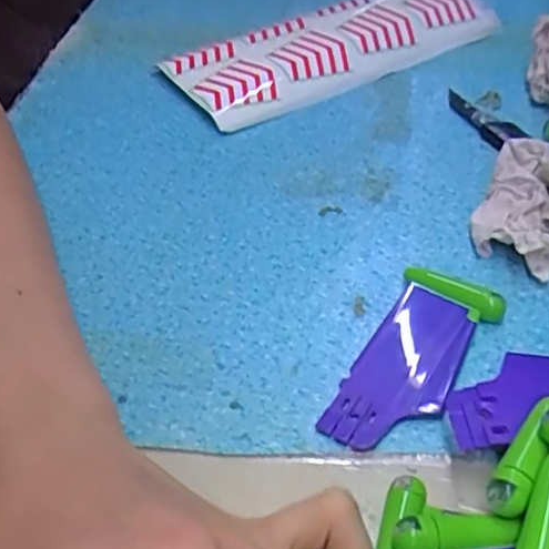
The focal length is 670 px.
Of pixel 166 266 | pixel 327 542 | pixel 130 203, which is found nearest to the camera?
pixel 327 542

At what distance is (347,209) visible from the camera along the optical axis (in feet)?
1.084

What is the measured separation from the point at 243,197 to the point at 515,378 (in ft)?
0.545

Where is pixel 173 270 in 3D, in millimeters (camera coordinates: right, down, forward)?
(-46, -2, 307)

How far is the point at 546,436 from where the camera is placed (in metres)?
0.202

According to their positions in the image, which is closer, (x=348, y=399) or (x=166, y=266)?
(x=348, y=399)

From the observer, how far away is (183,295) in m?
0.296

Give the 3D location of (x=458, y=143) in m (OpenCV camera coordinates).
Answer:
(0.102, -0.072, 0.366)

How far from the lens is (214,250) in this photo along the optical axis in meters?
0.316

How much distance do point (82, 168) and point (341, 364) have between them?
189 mm

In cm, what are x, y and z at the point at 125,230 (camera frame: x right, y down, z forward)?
(-7.3, -2.2, 32.8)

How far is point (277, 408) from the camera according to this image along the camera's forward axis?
252mm

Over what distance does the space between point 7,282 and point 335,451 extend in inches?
5.31

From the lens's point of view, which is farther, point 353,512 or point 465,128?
point 465,128

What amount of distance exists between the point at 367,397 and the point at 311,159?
0.501ft

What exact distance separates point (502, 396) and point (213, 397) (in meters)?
0.107

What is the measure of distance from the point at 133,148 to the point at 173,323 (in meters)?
0.135

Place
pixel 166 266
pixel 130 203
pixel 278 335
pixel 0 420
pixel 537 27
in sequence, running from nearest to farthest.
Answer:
pixel 0 420 < pixel 278 335 < pixel 166 266 < pixel 130 203 < pixel 537 27

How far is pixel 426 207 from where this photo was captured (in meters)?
0.327

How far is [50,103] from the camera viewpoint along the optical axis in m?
0.416

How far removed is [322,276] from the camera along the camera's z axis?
300 mm

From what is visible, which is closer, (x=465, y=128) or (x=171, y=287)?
(x=171, y=287)

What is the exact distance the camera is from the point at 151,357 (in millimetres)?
273
